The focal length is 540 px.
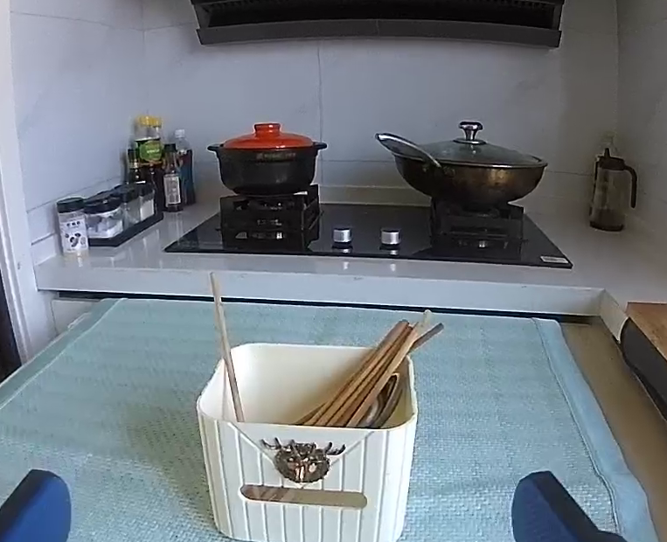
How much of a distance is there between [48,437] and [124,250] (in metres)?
0.549

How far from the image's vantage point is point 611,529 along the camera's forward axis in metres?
0.400

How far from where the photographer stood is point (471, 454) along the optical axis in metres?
0.519

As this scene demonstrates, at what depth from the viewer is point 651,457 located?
49.1cm

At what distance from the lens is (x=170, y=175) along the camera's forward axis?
1.329m

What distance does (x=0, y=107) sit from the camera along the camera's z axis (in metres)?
0.796

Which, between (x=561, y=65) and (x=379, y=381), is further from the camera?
(x=561, y=65)

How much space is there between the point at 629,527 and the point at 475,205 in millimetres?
739

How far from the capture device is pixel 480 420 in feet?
1.892

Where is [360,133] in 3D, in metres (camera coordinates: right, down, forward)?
(0.073, -0.356, 1.359)

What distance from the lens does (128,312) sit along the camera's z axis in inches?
33.78

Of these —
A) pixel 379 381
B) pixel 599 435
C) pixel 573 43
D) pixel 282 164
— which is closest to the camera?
pixel 379 381

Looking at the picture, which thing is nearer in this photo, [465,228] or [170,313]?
[170,313]

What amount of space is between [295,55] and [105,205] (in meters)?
0.631

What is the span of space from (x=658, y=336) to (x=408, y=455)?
433mm

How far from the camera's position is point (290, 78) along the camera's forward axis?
1.334 metres

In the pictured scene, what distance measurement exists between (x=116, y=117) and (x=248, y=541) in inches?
44.61

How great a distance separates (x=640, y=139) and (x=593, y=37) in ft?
1.025

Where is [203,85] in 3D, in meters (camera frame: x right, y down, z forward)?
(-0.341, -0.506, 1.361)

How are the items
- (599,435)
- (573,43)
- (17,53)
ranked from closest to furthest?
1. (599,435)
2. (17,53)
3. (573,43)

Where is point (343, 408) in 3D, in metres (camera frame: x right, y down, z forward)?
(0.010, 0.116, 0.446)

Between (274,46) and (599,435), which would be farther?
(274,46)

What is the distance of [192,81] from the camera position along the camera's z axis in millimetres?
1360
